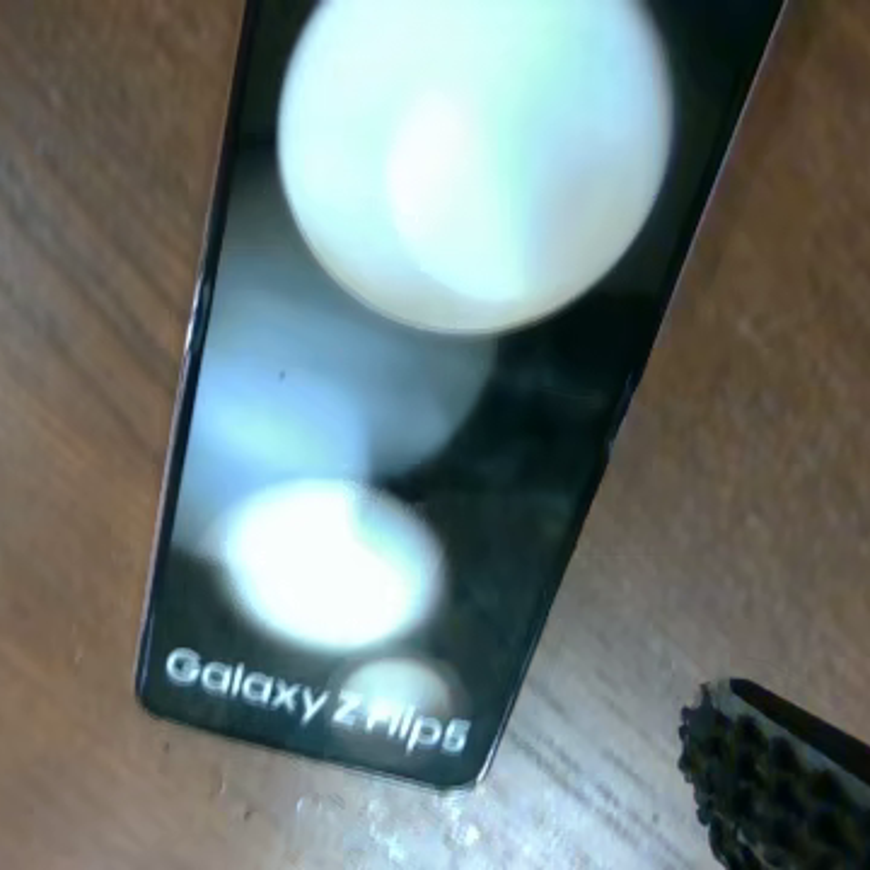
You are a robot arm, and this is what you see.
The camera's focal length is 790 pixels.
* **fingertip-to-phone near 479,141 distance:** 84 millimetres
